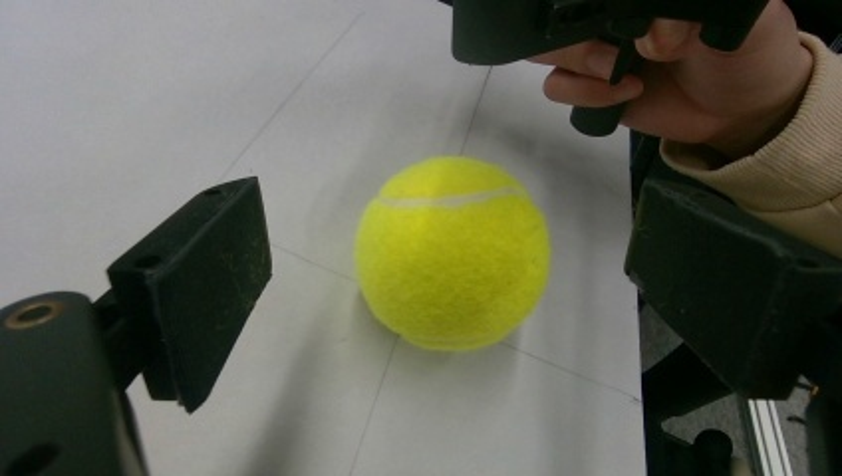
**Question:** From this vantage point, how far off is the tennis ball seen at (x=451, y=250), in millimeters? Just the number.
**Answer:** 120

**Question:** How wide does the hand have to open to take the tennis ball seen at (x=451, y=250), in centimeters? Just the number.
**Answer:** 6.1

